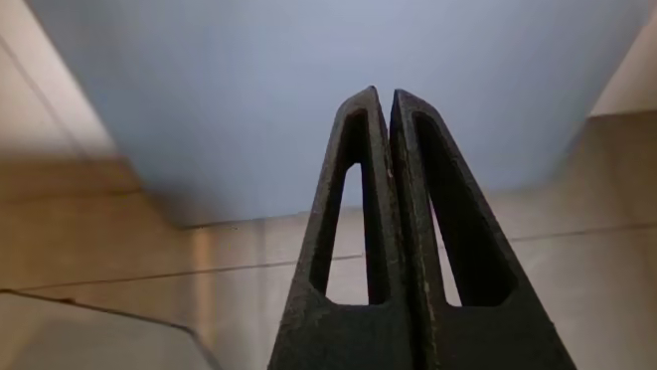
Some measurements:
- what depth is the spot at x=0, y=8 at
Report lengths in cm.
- 66.8 centimetres.
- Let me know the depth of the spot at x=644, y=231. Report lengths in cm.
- 104.9 centimetres.
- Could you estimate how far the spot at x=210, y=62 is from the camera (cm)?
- 65.4 centimetres.
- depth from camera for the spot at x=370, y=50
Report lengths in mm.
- 665 millimetres.
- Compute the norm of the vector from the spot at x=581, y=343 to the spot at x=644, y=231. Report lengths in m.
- 0.222 metres.
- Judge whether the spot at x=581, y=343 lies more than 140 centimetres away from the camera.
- No.
